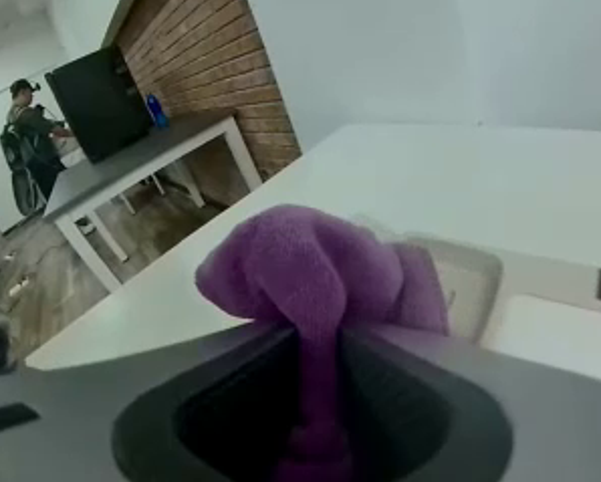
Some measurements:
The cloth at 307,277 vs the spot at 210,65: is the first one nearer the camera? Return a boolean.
True

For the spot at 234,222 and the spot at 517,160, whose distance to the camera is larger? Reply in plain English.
Between the spot at 234,222 and the spot at 517,160, the one lying at greater depth is the spot at 234,222.

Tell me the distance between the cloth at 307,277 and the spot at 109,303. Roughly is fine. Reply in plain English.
The cloth at 307,277 and the spot at 109,303 are 12 inches apart.

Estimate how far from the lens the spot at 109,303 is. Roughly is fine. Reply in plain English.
In camera coordinates, the spot at 109,303 has a depth of 13 inches.

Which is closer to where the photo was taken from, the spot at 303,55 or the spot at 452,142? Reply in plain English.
From the camera's viewpoint, the closer of the spot at 303,55 and the spot at 452,142 is the spot at 452,142.

